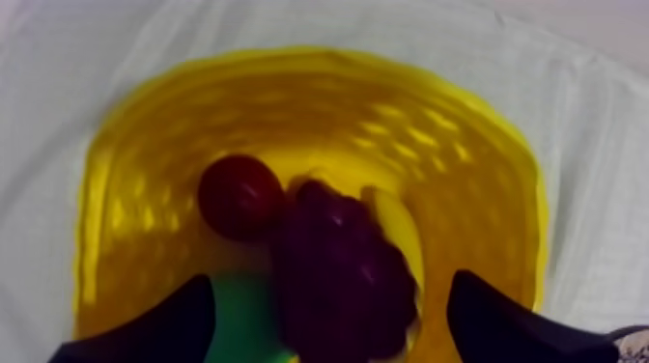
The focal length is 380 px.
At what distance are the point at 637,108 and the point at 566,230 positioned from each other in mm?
163

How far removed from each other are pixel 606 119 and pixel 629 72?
71mm

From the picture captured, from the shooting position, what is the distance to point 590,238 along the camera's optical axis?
264 millimetres

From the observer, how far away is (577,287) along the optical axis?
258 mm

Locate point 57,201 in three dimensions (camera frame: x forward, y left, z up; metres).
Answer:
(0.255, 0.224, -0.014)

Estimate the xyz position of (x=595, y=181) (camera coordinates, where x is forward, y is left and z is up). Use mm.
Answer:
(268, -241, 3)

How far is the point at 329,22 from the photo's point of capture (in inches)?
10.61

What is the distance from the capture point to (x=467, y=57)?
0.27 metres

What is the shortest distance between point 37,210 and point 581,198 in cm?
47.2

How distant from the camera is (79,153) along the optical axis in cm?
26.0

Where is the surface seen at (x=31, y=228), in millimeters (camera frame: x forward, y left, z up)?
(251, 256, -38)

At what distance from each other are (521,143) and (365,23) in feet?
0.50

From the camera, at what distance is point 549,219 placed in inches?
10.22

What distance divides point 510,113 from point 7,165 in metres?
0.45

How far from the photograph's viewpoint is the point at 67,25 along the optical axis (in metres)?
0.27

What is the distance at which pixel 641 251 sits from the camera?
0.847 feet

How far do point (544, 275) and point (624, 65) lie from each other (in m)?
0.23

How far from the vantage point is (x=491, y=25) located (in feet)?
0.90
